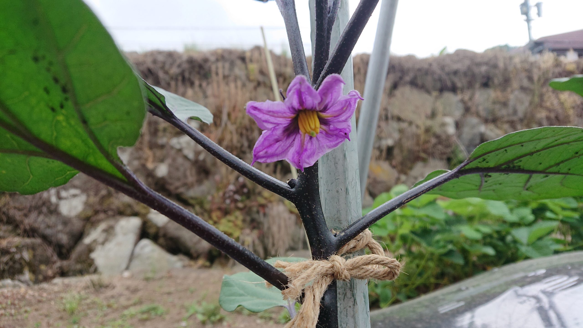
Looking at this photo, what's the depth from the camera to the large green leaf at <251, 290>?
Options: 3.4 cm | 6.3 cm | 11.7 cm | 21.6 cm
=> 21.6 cm
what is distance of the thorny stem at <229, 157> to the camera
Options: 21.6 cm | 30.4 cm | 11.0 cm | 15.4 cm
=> 15.4 cm
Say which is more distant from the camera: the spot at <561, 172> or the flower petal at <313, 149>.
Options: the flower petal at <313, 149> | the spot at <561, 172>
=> the spot at <561, 172>
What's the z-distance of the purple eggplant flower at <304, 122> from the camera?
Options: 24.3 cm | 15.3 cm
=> 15.3 cm
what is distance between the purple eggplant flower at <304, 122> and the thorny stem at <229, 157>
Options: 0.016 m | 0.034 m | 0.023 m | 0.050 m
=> 0.034 m
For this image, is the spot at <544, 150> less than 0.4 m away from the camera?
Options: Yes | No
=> Yes
